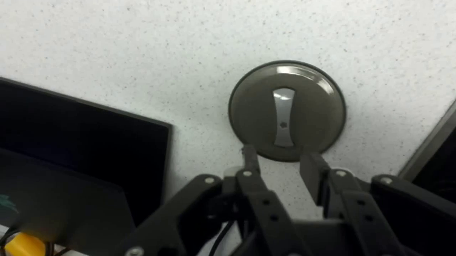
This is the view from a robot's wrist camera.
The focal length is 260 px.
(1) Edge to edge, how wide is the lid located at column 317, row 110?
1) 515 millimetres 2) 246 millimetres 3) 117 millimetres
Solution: 3)
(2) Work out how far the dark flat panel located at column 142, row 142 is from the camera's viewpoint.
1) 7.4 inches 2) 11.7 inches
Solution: 2)
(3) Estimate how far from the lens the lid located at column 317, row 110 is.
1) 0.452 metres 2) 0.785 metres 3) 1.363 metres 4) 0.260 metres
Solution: 4)
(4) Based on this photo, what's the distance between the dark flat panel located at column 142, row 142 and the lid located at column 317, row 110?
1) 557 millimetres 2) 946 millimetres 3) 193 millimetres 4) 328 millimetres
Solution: 3)
